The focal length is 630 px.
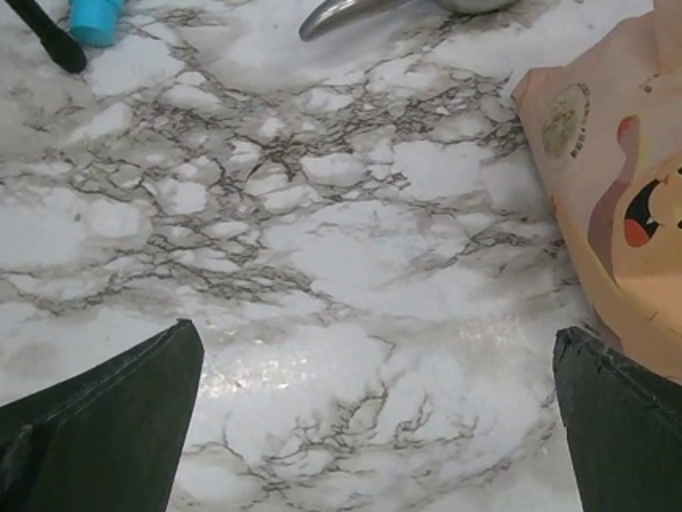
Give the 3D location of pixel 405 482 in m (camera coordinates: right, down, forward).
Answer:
(0.037, 0.129, 0.354)

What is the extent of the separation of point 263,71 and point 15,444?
36.6 cm

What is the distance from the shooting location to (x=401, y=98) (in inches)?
16.37

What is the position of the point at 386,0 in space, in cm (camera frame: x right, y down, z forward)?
(2.9, -16.0, 39.2)

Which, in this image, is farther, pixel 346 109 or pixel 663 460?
pixel 346 109

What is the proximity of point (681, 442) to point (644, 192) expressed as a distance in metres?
0.237

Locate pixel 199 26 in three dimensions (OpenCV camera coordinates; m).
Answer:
(-0.093, -0.153, 0.427)

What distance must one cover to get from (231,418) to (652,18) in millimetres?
315

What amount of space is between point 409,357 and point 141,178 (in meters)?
0.198

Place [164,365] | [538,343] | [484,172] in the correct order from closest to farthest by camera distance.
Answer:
[164,365] < [538,343] < [484,172]

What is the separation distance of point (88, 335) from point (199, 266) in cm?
7.3

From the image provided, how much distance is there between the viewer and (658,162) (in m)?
0.281

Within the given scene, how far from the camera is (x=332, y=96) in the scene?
415 mm

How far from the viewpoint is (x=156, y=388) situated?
12.7cm

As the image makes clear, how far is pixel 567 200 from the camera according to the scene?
0.343 meters

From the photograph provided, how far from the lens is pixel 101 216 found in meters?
0.393

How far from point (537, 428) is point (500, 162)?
0.170 meters

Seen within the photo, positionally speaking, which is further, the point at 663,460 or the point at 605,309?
the point at 605,309

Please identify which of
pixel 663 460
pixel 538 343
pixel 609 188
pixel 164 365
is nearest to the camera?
pixel 663 460

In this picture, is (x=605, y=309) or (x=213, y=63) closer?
(x=605, y=309)

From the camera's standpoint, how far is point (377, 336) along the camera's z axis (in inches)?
14.78

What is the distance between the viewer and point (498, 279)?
38.5 centimetres

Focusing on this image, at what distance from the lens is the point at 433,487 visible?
1.160ft
